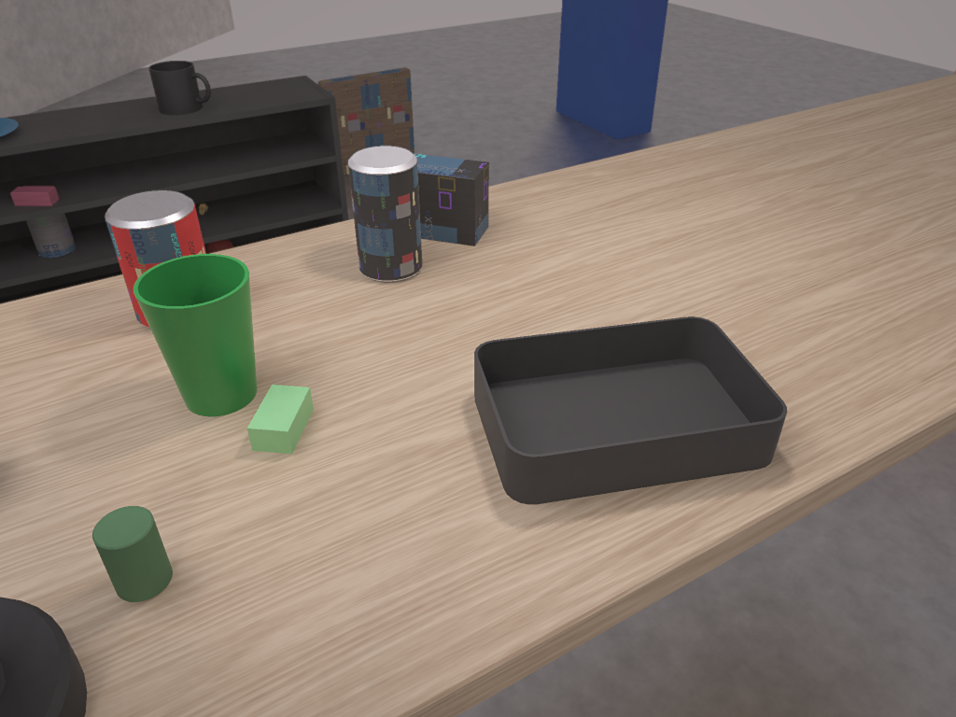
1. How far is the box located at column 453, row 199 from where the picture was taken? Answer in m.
Roughly 0.810 metres
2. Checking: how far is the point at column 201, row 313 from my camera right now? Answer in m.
Roughly 0.531 metres
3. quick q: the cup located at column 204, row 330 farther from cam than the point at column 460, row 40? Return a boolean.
False
